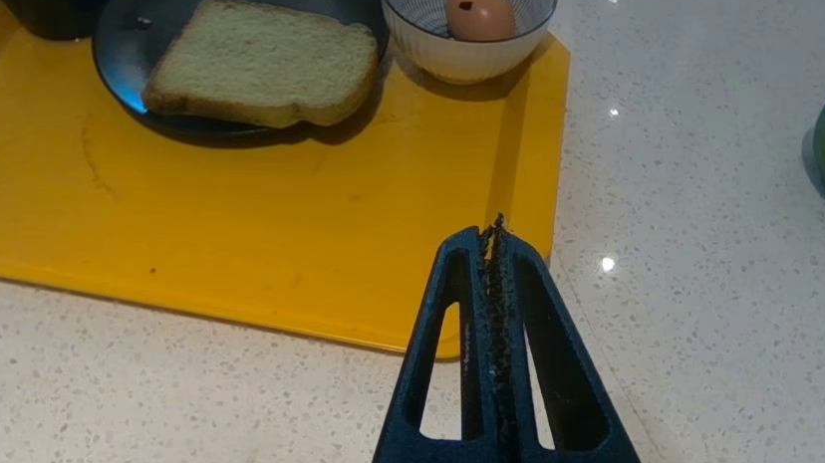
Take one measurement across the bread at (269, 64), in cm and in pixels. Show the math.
True span ≈ 14.0 cm
Endpoints: (165, 52), (375, 78)
Apparent span = √((375 − 165)² + (78 − 52)²) = 212 px
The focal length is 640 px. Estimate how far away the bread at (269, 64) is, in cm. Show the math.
Depth = focal length × true span ÷ apparent span = 640 × 14.0 ÷ 212 = 42.3 cm
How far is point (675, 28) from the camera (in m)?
0.494
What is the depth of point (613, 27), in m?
0.493
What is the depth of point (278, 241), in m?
0.374
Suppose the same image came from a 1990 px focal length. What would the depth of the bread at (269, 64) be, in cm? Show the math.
Depth = focal length × true span ÷ apparent span = 1990 × 14.0 ÷ 212 = 131.4 cm
